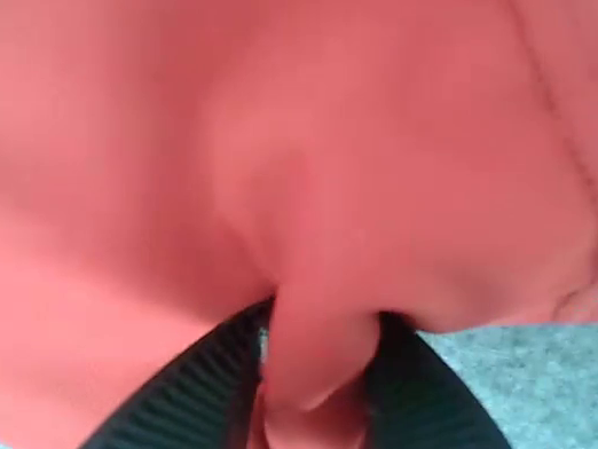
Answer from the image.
Depth of point <438, 403> from the viewer?

About 9.2 cm

Depth of point <458, 400> from the viewer?

About 9.3 cm

Depth of point <172, 407> from the viewer?

About 9.3 cm

Depth of point <141, 425> from the viewer?

About 8.8 cm

Depth of point <235, 409> from the viewer?

About 9.5 cm

Depth of point <235, 335> from the viewer?

About 11.3 cm

How far away does point <229, 331> sit from the point where this was shot?

About 11.4 cm

